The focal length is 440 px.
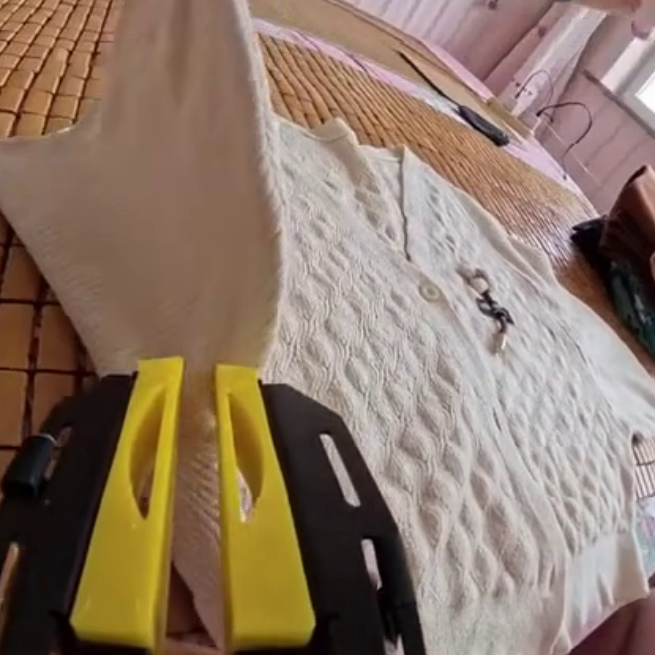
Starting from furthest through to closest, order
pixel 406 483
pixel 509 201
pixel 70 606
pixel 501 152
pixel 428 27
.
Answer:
pixel 428 27, pixel 501 152, pixel 509 201, pixel 406 483, pixel 70 606

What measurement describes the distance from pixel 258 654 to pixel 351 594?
0.018 metres

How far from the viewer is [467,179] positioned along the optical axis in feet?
2.551

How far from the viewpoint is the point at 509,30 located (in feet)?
6.865

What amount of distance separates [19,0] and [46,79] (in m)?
0.324

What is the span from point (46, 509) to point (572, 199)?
1561mm

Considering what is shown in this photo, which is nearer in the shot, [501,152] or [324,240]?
[324,240]

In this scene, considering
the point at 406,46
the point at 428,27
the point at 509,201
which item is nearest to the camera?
the point at 509,201

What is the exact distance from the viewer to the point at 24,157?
24.5cm

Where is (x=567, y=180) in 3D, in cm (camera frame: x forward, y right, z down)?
(149.0, 88.8, -52.3)

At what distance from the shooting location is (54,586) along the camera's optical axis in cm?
5.3

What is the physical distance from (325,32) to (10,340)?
1181 mm

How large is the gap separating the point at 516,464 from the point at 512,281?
29.8 centimetres

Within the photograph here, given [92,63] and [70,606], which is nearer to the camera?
[70,606]

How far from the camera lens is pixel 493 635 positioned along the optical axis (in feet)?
0.818

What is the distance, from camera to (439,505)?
274 millimetres

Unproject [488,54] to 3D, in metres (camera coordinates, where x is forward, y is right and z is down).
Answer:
(2.192, 0.966, -1.483)

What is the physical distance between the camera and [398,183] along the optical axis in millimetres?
593

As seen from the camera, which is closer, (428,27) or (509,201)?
(509,201)

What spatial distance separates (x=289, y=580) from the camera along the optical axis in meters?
0.067

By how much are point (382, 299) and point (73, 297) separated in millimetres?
245

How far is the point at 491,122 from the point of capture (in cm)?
133.7

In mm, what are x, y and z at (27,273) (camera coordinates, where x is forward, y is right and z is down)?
(222, -176, -35)
